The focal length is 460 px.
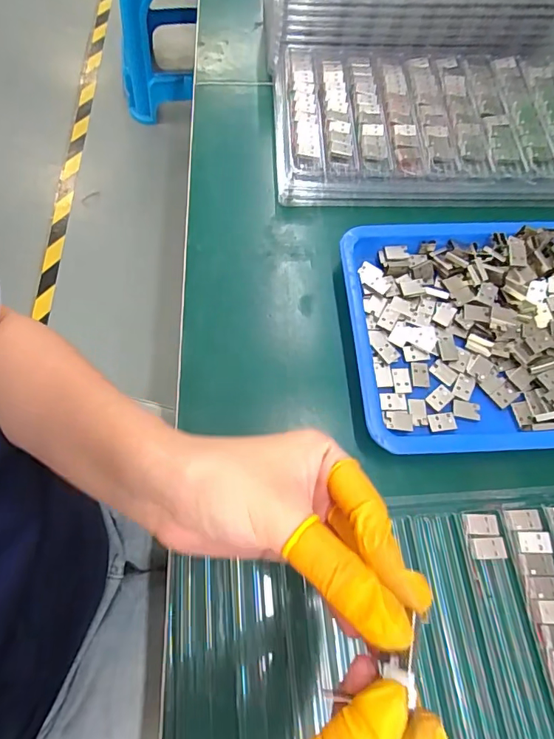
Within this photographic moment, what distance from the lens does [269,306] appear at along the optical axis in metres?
0.348

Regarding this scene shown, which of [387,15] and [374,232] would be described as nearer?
[374,232]

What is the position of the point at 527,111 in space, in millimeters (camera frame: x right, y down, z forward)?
(224, -234, 407)

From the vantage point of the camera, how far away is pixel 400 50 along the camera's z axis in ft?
1.409

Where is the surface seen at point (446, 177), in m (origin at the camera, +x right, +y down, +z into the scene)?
(0.139, -0.160, 0.376)

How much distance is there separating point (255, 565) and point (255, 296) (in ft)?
0.699

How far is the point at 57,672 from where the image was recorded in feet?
1.254

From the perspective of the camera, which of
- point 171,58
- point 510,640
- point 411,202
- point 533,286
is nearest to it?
point 510,640

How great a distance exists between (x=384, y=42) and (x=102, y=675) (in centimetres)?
62.2

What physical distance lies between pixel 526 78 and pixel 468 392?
32.1cm

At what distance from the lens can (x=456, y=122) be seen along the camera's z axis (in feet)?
1.295

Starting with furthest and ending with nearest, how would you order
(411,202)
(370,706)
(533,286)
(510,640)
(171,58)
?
(171,58), (411,202), (533,286), (510,640), (370,706)

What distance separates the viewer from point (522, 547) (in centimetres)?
29.7

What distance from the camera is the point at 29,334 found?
1.013 ft

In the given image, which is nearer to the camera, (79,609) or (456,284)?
(456,284)

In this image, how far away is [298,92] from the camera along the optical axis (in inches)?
15.56

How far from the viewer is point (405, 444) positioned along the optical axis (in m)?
0.297

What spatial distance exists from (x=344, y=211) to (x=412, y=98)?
12.8cm

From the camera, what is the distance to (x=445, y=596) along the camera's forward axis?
0.955 feet

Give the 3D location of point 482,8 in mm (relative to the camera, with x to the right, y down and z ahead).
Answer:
(187, -330, 403)

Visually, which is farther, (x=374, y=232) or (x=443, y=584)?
(x=374, y=232)

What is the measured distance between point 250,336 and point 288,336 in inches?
1.11

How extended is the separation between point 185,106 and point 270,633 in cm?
143.9
